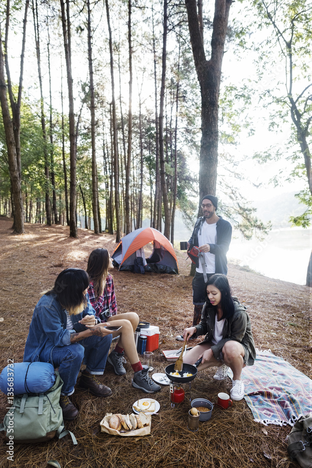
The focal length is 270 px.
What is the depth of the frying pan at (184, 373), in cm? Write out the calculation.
Endpoints: (165, 372), (197, 372)
True size ≈ 32.2 cm
Size in pixels = 197 − 165 = 32 px
Depth = focal length × true size ÷ size in pixels = 270 × 32.2 ÷ 32 = 271.7 cm
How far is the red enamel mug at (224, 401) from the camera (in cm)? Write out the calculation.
Endpoints: (224, 392), (224, 408)
True size ≈ 14.6 cm
Size in pixels = 408 − 392 = 16 px
Depth = focal length × true size ÷ size in pixels = 270 × 14.6 ÷ 16 = 246.4 cm
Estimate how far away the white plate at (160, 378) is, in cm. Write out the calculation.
Endpoints: (151, 377), (169, 380)
True size ≈ 20.0 cm
Size in pixels = √((169 − 151)² + (380 − 377)²) = 18 px
Depth = focal length × true size ÷ size in pixels = 270 × 20.0 ÷ 18 = 300.0 cm
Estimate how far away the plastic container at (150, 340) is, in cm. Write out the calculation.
Endpoints: (151, 325), (149, 351)
True size ≈ 33.6 cm
Size in pixels = √((151 − 149)² + (351 − 325)²) = 26 px
Depth = focal length × true size ÷ size in pixels = 270 × 33.6 ÷ 26 = 348.9 cm
